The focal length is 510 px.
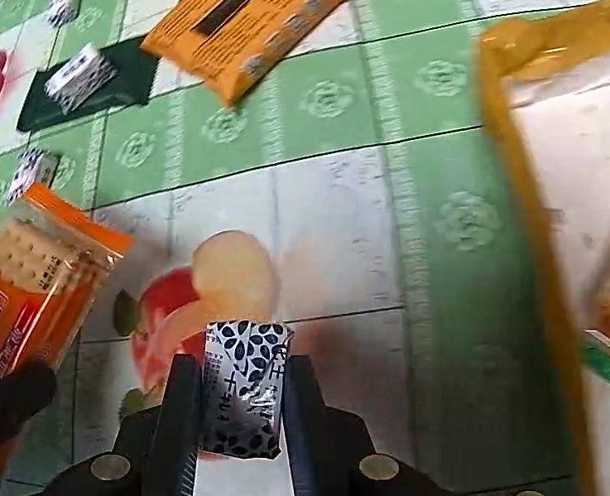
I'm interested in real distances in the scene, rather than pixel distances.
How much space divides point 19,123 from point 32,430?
0.599 feet

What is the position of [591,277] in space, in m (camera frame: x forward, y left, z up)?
(0.160, -0.102, -0.011)

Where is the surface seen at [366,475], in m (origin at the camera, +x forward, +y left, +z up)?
(0.076, -0.011, -0.037)

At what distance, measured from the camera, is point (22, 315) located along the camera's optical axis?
15.6 cm

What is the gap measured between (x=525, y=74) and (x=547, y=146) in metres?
0.030

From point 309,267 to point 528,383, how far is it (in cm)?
9.2

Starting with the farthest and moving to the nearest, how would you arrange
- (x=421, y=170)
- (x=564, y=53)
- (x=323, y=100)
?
(x=323, y=100) > (x=421, y=170) > (x=564, y=53)

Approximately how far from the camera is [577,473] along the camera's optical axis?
142 millimetres

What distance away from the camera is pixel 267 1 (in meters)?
0.227

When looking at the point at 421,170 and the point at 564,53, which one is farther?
the point at 421,170

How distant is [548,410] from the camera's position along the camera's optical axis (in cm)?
15.3

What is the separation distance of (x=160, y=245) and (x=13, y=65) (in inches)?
8.78

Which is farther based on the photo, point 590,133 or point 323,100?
point 323,100

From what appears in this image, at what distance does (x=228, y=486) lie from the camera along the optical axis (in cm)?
17.2

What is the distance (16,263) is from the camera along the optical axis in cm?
16.6

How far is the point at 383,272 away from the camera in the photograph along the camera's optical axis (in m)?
0.187

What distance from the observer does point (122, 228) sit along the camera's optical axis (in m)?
0.227

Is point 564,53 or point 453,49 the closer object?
point 564,53

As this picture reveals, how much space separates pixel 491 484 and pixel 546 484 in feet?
0.065

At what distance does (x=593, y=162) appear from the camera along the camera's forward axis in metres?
0.173

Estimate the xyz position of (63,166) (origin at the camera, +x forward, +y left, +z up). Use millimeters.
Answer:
(255, 132, 45)

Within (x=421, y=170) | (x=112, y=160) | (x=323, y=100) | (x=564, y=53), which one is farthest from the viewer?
(x=112, y=160)

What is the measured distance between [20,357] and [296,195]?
0.124 meters
